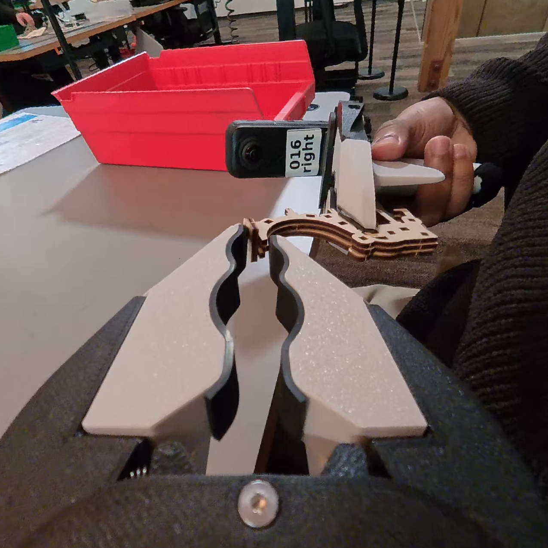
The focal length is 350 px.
- extra camera distance point column 386, row 55 compared to point column 521, row 255: 318.3 cm
- point column 449, row 16 distance from lens: 222.0 cm
- point column 379, row 458 camera distance: 6.2 cm
- farther of point column 230, row 400 and point column 199, row 10: point column 199, row 10
- viewer distance to point column 475, row 333: 18.1 cm
- range point column 475, row 333 to point column 379, row 458: 14.6 cm
